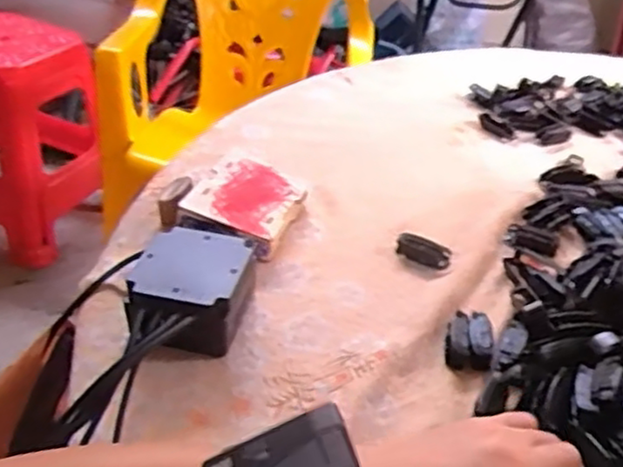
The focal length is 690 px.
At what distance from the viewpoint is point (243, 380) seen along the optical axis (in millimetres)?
486

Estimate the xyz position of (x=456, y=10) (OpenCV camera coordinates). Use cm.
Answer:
(57.9, -89.5, 275.0)

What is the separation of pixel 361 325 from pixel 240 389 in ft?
0.357

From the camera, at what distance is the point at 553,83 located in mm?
927

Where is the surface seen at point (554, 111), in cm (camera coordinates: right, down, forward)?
(30.9, -15.6, 86.8)

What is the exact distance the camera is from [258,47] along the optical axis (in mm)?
1761

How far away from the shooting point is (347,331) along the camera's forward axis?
1.731 feet

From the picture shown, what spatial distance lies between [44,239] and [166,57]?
796 millimetres

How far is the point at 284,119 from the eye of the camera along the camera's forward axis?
803 millimetres

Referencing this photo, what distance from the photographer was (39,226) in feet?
5.701

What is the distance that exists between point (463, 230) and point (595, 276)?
13.8 centimetres

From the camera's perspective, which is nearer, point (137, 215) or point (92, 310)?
point (92, 310)

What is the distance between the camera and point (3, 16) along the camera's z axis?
5.832 feet

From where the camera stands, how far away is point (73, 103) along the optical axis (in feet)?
7.022

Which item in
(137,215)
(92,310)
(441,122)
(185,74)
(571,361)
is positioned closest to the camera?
(571,361)

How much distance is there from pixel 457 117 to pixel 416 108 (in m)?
0.051

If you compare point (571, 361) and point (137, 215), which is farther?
point (137, 215)

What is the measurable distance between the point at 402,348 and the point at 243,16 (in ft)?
4.496

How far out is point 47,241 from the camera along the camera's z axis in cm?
175.2

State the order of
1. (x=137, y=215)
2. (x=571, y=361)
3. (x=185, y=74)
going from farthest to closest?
(x=185, y=74)
(x=137, y=215)
(x=571, y=361)

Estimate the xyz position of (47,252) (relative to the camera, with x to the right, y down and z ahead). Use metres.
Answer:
(-0.653, 0.046, 1.762)

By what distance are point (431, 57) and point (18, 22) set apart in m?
1.202

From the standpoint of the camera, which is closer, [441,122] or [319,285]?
[319,285]
